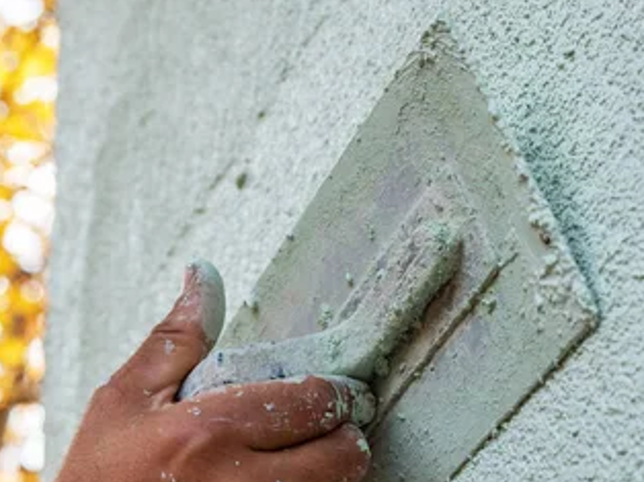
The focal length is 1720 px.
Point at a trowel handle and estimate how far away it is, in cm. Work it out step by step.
Pixel: (357, 323)
Edge pixels: (179, 398), (460, 255)
Size in the image = sqrt((460 - 179)**2 + (398 - 255)**2) = 315 px
Actual size ~ 12.6 cm
Depth = focal length * actual size / size in the image = 1720 * 12.6 / 315 = 68.8 cm
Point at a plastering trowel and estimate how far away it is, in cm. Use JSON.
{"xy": [409, 308], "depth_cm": 67.1}
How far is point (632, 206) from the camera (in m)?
0.603
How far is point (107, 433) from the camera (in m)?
0.702
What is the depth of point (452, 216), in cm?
66.4
